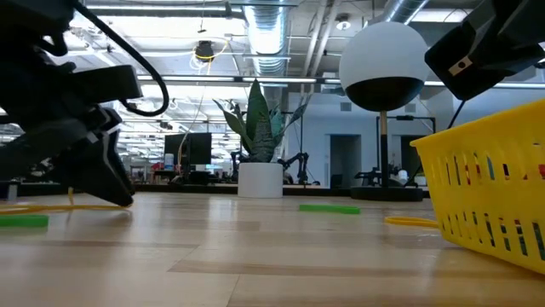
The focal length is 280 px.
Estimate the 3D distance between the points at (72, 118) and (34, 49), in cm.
8.6
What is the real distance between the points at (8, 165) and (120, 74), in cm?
11.4
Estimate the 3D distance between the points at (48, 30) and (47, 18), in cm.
2.0
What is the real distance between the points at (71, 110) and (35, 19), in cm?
7.9
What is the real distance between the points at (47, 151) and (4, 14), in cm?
9.4
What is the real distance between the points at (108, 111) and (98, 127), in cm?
3.9
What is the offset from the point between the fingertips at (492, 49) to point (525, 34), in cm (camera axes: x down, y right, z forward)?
-0.4, 0.9, -1.1
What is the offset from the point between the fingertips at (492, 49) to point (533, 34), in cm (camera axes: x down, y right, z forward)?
-0.4, 1.4, -1.1
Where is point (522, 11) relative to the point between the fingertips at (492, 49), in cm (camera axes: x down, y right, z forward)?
-1.7, 0.9, -0.9
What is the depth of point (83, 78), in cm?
25.0
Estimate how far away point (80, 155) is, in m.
0.239
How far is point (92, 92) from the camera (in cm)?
25.3
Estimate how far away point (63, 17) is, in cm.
20.4
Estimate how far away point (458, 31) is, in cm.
24.4
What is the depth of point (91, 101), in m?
0.255
